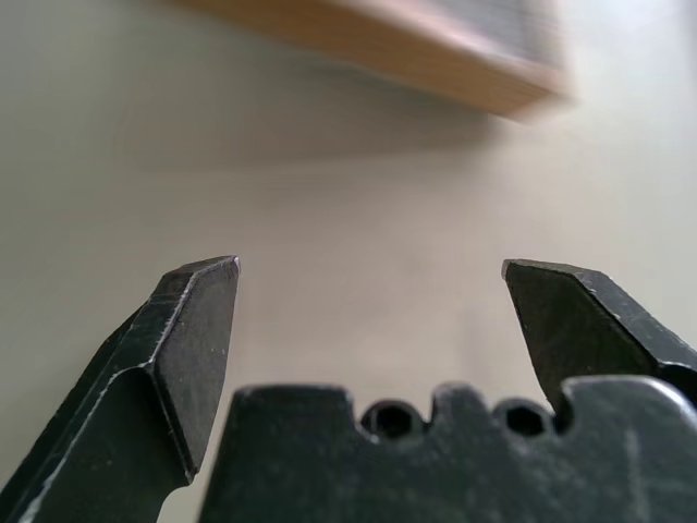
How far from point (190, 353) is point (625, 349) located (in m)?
0.068

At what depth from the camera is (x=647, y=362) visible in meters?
0.060

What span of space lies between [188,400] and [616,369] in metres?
0.068

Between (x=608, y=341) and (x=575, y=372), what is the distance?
1.1cm

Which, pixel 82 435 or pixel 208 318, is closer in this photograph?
pixel 82 435

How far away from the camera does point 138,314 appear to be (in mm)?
70

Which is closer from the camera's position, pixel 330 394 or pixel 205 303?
pixel 330 394

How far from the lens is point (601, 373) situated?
2.73 inches

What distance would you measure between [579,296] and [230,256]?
0.072 m

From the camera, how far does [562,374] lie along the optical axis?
0.265 feet

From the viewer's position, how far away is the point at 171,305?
70 millimetres

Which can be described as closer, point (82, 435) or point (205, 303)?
point (82, 435)

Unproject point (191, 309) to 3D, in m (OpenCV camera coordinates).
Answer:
(-0.026, 0.008, 0.073)

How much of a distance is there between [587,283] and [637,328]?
1.2cm

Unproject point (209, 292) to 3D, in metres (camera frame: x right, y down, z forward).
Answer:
(-0.025, 0.006, 0.082)

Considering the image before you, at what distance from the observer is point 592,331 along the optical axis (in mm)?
72

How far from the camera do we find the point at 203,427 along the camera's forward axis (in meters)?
0.076

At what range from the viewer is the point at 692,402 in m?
0.057

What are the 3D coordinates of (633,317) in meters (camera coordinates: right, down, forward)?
(0.046, 0.009, 0.067)

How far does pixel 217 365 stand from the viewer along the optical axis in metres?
0.085
